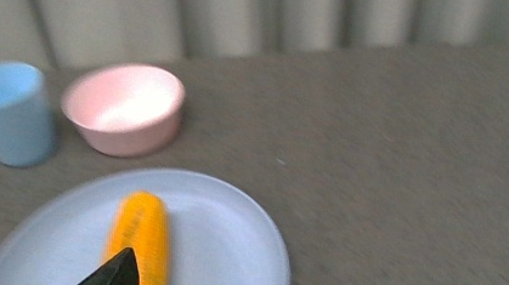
Relative to the jaws, the side-to-side position of the corn is 11.9 centimeters left.
